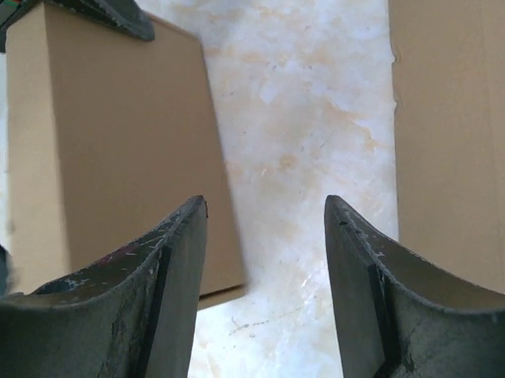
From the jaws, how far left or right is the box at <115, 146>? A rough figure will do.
Left 9 cm

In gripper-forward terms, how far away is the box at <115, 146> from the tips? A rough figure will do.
About 7 cm

